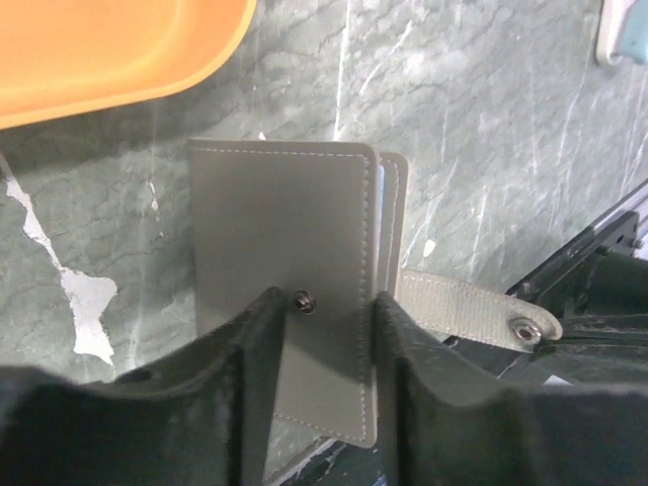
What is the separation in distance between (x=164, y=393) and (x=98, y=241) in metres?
0.106

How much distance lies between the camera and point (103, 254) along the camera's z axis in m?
0.154

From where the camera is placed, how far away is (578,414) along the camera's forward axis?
0.102 feet

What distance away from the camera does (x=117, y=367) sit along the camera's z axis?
166mm

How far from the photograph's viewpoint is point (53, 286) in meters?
0.147

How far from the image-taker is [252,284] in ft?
0.499

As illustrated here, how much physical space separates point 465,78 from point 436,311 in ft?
0.498

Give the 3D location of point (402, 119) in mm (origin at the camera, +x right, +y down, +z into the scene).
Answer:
(40, -63, 221)

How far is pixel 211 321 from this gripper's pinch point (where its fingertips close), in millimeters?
49

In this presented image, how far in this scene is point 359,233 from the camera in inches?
5.02

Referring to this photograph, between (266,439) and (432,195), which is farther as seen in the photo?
(432,195)

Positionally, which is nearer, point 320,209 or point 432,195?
point 320,209

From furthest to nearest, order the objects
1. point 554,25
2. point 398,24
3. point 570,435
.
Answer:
point 554,25, point 398,24, point 570,435

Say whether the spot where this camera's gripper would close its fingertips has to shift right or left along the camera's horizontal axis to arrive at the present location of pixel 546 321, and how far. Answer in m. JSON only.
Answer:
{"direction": "right", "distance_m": 0.068}

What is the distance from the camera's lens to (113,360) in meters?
0.165

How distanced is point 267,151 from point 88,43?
0.062m

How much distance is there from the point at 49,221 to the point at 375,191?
0.104 metres

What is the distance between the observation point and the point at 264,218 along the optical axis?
5.64 inches

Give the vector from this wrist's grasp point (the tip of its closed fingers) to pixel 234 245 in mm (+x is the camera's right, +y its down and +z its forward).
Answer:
(-32, -17, 3)

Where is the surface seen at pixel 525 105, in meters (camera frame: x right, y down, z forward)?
(0.134, -0.091, 0.283)

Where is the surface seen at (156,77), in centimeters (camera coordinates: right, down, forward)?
(-4.8, -4.8, 12.9)

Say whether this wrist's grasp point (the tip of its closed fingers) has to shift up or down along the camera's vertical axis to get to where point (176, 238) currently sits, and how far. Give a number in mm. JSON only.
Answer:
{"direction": "up", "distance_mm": 20}

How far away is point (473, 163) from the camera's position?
0.264 m

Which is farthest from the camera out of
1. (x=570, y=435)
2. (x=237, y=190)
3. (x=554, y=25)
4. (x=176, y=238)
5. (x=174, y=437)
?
(x=554, y=25)

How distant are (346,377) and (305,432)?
11.1 centimetres

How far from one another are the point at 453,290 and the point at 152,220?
4.33 inches

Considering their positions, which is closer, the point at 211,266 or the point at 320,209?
the point at 320,209
